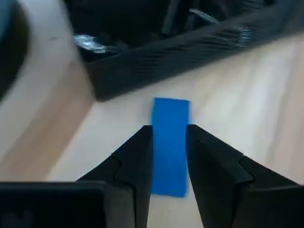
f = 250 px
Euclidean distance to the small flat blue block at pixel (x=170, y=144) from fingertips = 1.7 cm
